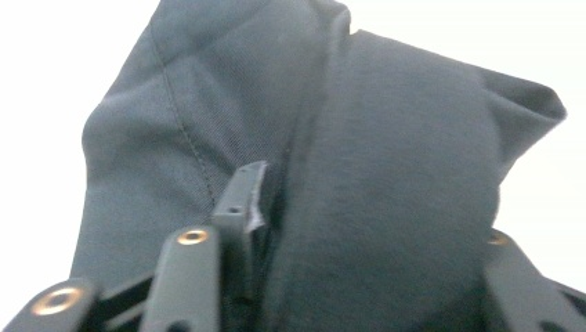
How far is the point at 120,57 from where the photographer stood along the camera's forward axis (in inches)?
6.63

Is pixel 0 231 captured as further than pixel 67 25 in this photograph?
No

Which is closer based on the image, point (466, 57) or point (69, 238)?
point (69, 238)

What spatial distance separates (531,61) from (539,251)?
103 millimetres

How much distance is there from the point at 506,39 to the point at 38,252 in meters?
0.27

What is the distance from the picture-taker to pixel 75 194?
0.487ft

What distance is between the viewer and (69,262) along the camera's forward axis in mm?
140

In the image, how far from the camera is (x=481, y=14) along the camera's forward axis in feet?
0.57

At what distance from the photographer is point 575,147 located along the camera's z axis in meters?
0.15

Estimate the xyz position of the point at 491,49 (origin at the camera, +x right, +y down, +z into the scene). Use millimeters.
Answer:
(112, -66, 168)

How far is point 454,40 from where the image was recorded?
0.17 metres

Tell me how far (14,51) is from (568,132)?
0.30 m

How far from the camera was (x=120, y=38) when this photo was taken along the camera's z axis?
171 mm

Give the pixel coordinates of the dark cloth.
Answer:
(386,180)

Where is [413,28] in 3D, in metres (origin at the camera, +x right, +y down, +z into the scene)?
(0.069, -0.079, 0.172)

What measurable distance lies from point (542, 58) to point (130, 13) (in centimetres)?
23.7

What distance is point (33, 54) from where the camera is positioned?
0.547 feet
